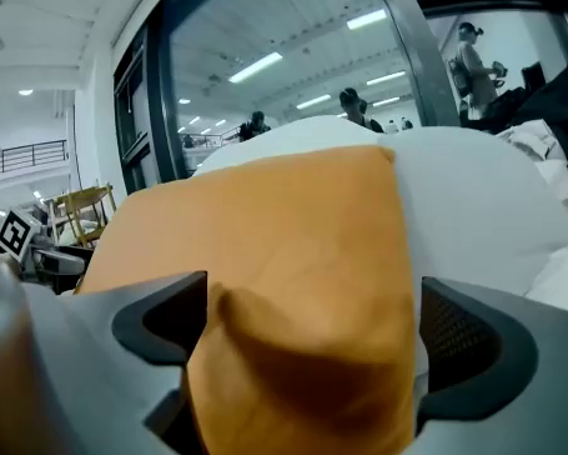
| the point at (x=297, y=146) depth value | 28.4 centimetres |
| depth difference (the point at (x=277, y=121) farther than the point at (x=175, y=130)) | 436.7 centimetres |
| sensor-to-point at (x=470, y=143) distance | 13.1 centimetres |
| sensor-to-point at (x=192, y=88) distance | 328.5 centimetres |
| the point at (x=328, y=175) depth | 15.5 centimetres |
| sensor-to-point at (x=156, y=88) distance | 111.5 centimetres |
